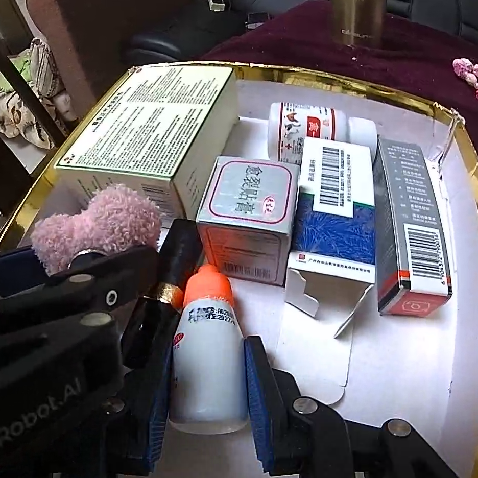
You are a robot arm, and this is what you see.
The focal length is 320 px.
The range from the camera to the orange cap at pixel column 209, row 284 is 128 mm.
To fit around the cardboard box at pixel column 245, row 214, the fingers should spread 34 mm.
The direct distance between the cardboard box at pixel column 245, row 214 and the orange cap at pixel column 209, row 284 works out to 35 mm.
